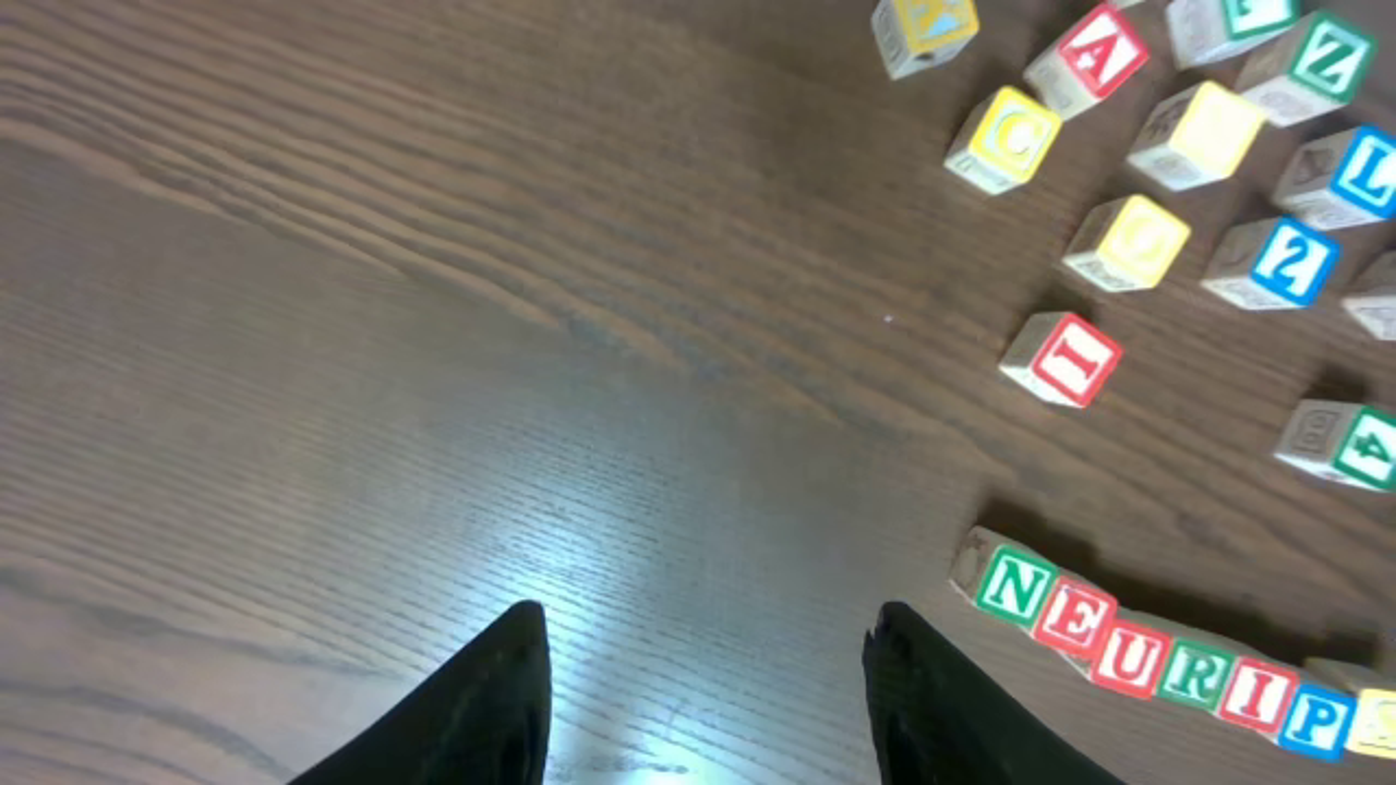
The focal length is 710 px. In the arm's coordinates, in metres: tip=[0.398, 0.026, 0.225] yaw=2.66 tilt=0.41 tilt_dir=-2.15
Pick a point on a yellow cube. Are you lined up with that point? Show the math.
Yellow cube: pixel (1205, 123)
Going straight down, the gripper lands at: (679, 440)
Gap right in the picture ≈ 0.214 m
Gap up in the picture ≈ 0.138 m
Picture right, in the arm's axes = (cos(yaw), sin(yaw)) = (cos(2.66), sin(2.66)) = (-0.886, 0.463)
Picture up, in the arm's axes = (-sin(yaw), cos(yaw)) = (-0.463, -0.886)
Move = gap right × picture right + gap up × picture up = 0.214 × (-0.886, 0.463) + 0.138 × (-0.463, -0.886) = (-0.253, -0.023) m
Goal = tip + move = (0.398, 0.026) + (-0.253, -0.023) = (0.145, 0.003) m
Length of the move = √((-0.253)² + (-0.023)²) = 0.254 m
Lined up (within 0.02 m)? 0.254 ≥ 0.02, so no
